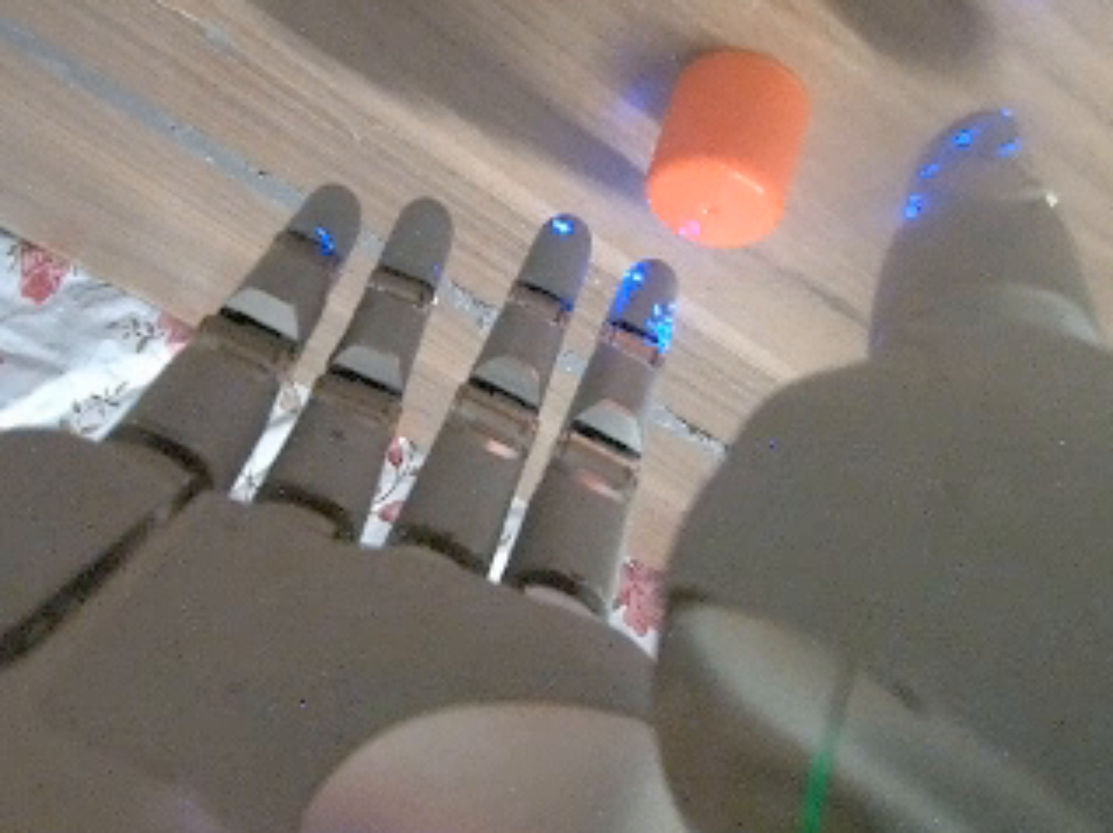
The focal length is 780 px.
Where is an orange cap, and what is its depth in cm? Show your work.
Position in the image: (722, 145)
Edge pixels: (664, 131), (800, 167)
Size in pixels = sqrt((800 - 664)**2 + (167 - 131)**2) = 141 px
Actual size ~ 2.6 cm
Distance = focal length * actual size / size in pixels = 780 * 2.6 / 141 = 14.4 cm
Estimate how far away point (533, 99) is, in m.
0.185
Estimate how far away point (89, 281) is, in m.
0.484
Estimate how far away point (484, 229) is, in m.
0.246
